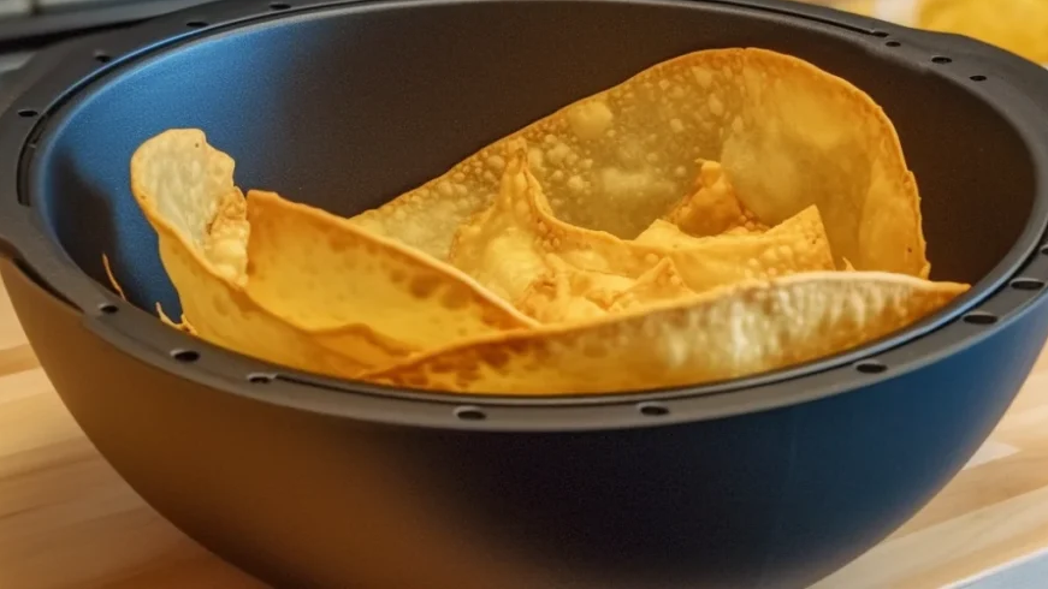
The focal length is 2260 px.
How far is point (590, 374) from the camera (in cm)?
46.6
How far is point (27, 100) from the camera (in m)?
0.553
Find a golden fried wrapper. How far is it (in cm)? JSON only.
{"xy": [687, 340], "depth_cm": 46.7}
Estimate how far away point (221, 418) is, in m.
0.447
